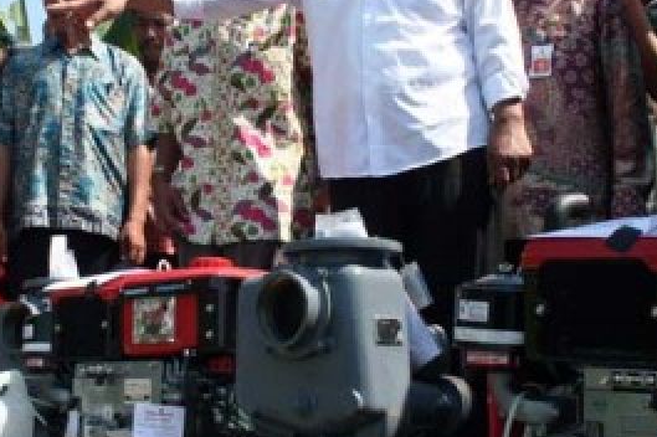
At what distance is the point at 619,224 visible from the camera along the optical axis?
2.96 metres

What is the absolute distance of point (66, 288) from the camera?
447 cm

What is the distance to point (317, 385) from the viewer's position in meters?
3.37

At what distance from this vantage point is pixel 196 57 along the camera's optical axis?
16.2 feet

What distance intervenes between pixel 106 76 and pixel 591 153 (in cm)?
187

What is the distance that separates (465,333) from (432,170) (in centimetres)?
79

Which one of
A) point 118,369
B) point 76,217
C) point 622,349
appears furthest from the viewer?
point 76,217

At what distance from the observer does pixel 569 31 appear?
182 inches

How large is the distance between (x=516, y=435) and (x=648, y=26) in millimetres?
1534

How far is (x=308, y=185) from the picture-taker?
493cm

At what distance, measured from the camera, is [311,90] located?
16.3ft

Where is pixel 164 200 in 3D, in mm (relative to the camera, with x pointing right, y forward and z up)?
(-588, 5160, 64)

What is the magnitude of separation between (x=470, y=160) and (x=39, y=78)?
6.59 feet

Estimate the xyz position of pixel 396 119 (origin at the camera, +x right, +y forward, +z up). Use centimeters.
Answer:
(18, 388, 26)

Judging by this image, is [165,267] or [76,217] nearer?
[165,267]

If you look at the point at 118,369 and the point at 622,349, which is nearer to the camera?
the point at 622,349

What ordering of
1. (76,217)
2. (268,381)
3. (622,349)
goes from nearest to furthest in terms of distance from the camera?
(622,349)
(268,381)
(76,217)

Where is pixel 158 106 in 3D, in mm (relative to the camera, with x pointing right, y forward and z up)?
(-608, 5134, 402)

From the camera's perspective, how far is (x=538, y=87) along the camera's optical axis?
15.1ft

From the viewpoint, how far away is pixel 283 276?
341 centimetres

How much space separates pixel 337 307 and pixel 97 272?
2196mm

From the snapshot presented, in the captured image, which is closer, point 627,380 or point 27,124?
point 627,380

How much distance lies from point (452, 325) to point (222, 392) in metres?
0.66
